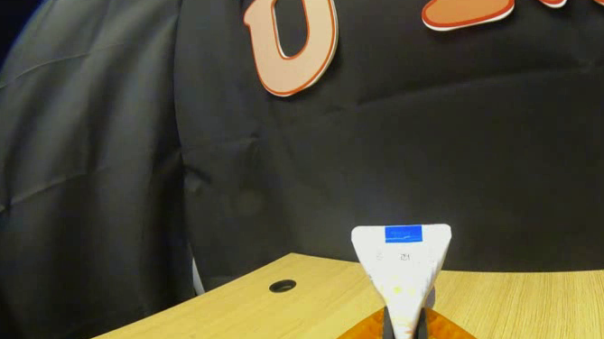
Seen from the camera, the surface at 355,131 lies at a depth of 44 cm.
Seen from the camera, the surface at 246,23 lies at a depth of 61 cm.
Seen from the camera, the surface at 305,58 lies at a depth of 48 cm.
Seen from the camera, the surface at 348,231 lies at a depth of 52 cm.
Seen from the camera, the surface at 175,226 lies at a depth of 74 cm.
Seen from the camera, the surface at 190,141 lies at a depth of 75 cm.
